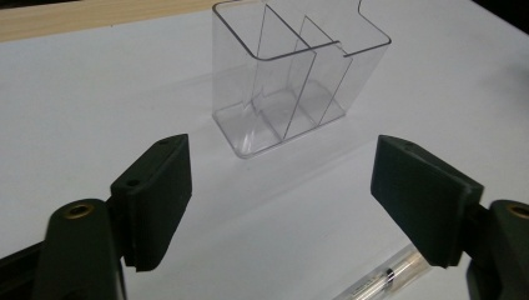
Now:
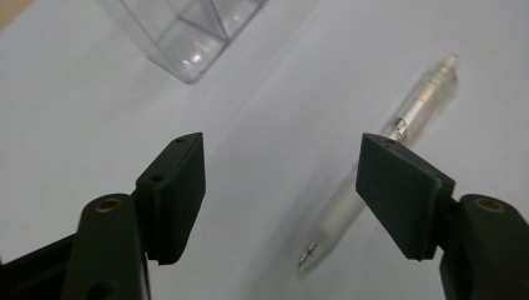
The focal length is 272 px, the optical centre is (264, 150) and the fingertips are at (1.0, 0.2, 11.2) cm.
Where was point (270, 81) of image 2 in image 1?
[303, 188]
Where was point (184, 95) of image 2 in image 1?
[230, 164]
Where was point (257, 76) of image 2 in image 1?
[294, 179]
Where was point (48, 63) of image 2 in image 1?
[125, 76]
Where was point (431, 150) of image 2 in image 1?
out of view
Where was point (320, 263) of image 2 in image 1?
out of view
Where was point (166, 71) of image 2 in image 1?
[224, 137]
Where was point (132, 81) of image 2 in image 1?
[192, 130]
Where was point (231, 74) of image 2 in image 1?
[275, 167]
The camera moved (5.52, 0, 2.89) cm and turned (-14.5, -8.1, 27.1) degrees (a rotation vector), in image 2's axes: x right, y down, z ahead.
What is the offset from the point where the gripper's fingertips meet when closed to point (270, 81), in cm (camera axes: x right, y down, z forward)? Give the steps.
Same point in image 1: (303, 188)
Lens distortion: small
Without the rotation = (303, 188) rotated by (14.5, 8.1, -27.1) degrees = (340, 89)
Parallax in x = 340 - 270 = 70 px
Pixels from centre = 340 - 264 = 76 px
Depth = (focal length * move right - pixels from centre * move ahead) / parallax = (272 * 5.52 - 76 * 2.89) / 70 = (1501.44 - 219.64) / 70 = 1281.8 / 70 = 18.3 cm
Right of the camera = (x - centre x) * depth / focal length = (270 - 264) * 18.3 / 272 = 0.4 cm
Down from the camera = (y - centre y) * depth / focal length = (81 - 150) * 18.3 / 272 = -4.6 cm
Offset = (right, down, depth) - fingertips = (0.4, -4.6, 18.3) - (1.0, 0.2, 11.2) = (-0.6, -4.8, 7.1) cm
Is that point where the fingertips would close? no
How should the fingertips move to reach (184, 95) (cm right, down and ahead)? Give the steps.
Same point in image 1: (230, 164)
Lens distortion: small
Without the rotation = (230, 164) rotated by (14.5, 8.1, -27.1) degrees = (261, 102)
Parallax in x = 261 - 184 = 77 px
Pixels from centre = 261 - 264 = -3 px
Depth = (focal length * move right - pixels from centre * move ahead) / parallax = (272 * 5.52 - (-3) * 2.89) / 77 = (1501.44 - (-8.67)) / 77 = 1510.11 / 77 = 19.6 cm
Right of the camera = (x - centre x) * depth / focal length = (184 - 264) * 19.6 / 272 = -5.8 cm
Down from the camera = (y - centre y) * depth / focal length = (95 - 150) * 19.6 / 272 = -4.0 cm
Offset = (right, down, depth) - fingertips = (-5.8, -4.0, 19.6) - (1.0, 0.2, 11.2) = (-6.8, -4.2, 8.4) cm
Is that point where the fingertips would close? no
